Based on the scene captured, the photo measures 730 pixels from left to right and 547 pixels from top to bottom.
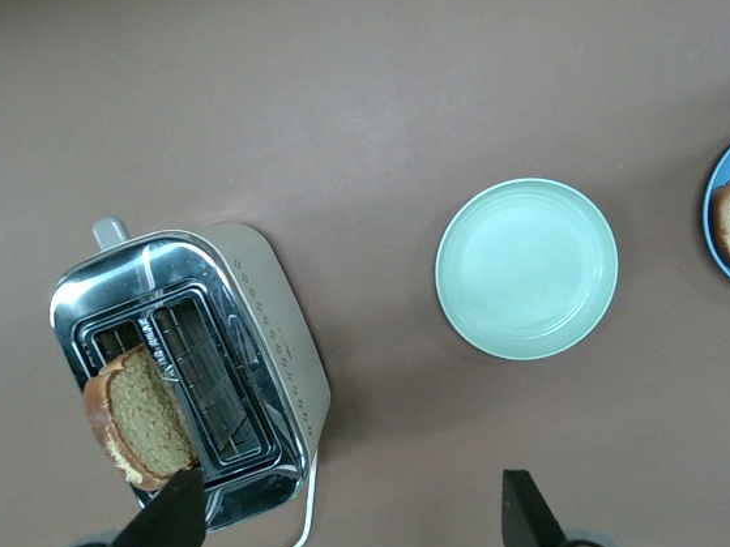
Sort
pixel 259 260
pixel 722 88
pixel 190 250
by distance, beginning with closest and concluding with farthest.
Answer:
pixel 190 250 → pixel 259 260 → pixel 722 88

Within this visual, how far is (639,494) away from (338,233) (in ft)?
1.586

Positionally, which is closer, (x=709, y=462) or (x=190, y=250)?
(x=190, y=250)

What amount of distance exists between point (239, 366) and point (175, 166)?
10.70 inches

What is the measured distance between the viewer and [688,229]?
0.551 meters

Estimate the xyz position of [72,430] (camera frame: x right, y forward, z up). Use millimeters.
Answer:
(-350, 612, -188)

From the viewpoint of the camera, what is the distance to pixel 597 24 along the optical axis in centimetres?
52.5

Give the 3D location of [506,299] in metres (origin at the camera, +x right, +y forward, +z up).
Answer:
(0.159, 0.563, -0.030)

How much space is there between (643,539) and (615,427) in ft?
0.515

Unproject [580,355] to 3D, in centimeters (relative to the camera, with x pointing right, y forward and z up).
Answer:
(25.1, 57.5, -9.6)

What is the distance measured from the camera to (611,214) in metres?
0.552

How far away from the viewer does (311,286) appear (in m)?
0.576

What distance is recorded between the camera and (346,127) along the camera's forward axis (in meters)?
0.550

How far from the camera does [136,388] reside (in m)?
0.401

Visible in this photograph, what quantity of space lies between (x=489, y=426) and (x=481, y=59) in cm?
41.3

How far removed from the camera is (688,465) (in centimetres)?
58.7

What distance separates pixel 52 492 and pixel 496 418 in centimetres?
54.9

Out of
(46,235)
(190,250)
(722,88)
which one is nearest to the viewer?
(190,250)

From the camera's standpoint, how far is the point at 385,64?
539 mm

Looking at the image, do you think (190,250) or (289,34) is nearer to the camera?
(190,250)

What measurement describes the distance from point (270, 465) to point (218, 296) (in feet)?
0.475

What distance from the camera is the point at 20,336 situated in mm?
598

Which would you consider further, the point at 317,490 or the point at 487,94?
the point at 317,490
